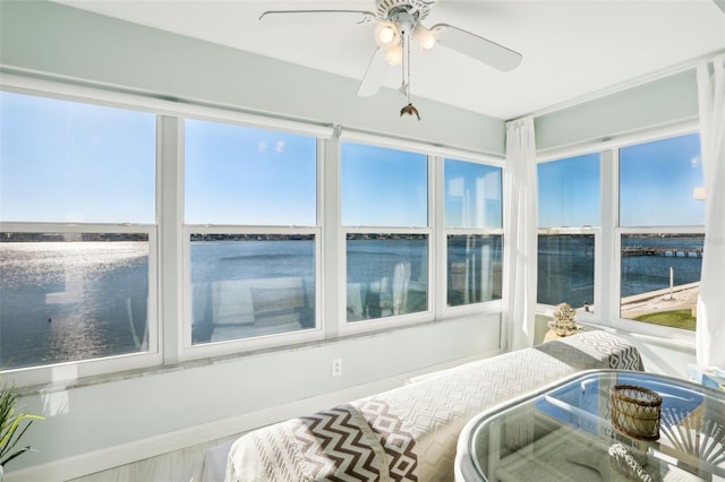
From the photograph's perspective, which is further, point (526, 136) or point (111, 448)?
point (526, 136)

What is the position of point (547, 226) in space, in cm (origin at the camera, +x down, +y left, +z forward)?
(-14, -185, 344)

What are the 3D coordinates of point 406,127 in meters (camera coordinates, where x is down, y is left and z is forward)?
(-0.95, -0.36, 2.88)

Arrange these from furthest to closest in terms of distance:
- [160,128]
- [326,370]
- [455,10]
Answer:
[326,370] → [160,128] → [455,10]

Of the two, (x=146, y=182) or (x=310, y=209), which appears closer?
(x=146, y=182)

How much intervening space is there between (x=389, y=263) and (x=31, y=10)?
2.63 meters

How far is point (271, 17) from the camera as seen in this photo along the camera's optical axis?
1.34m

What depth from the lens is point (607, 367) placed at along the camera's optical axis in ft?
5.26

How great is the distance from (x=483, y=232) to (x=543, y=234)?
0.60 meters

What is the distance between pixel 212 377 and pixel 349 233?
53.8 inches

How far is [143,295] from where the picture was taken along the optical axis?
205cm

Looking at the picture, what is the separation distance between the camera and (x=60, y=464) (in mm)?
1772

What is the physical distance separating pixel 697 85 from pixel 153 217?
3.66m

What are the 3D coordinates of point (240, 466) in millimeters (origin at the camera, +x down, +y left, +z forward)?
(576, 310, 879)

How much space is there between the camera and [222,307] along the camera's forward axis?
2.29 meters

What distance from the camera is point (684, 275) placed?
8.46 feet

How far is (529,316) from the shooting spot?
127 inches

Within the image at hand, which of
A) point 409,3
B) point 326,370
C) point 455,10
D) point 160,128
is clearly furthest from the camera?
point 326,370

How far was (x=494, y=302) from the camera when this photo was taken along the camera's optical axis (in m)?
3.59

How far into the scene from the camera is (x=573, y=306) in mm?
3244

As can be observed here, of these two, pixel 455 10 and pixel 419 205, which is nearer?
pixel 455 10

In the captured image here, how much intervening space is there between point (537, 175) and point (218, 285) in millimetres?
3060

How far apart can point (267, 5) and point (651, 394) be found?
7.75 feet
